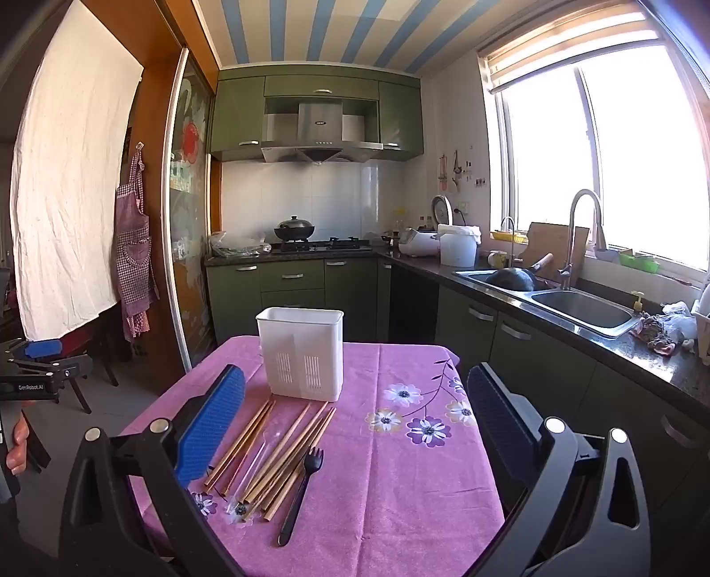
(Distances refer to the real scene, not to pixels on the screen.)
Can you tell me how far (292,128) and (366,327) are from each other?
6.101 feet

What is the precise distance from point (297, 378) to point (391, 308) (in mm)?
1397

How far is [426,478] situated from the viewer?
289 millimetres

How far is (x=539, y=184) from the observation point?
4.023ft

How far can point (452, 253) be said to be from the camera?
1372 mm

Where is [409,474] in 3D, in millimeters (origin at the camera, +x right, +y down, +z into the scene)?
(75, 240, 299)

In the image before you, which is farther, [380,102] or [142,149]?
[380,102]

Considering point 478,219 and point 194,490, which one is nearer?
point 194,490

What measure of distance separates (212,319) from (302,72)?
2108 millimetres

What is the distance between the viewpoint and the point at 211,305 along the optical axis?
1829 millimetres

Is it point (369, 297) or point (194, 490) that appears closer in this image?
point (194, 490)

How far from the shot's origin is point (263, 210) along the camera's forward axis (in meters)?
2.234

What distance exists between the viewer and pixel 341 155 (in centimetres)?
209.7

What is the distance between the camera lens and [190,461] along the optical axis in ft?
0.201

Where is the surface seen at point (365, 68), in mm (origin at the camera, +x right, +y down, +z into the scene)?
(112, -1901, 1731)

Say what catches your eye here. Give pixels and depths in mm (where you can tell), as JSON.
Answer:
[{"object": "steel sink", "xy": [577, 306], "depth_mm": 804}, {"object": "clear plastic utensil", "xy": [255, 466]}, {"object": "white slotted utensil holder", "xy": [302, 351], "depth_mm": 437}, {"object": "pink flowered cloth", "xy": [400, 488], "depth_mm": 277}, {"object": "black plastic fork", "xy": [302, 488], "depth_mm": 275}]

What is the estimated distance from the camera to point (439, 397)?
466mm

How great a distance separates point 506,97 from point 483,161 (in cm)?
54.2
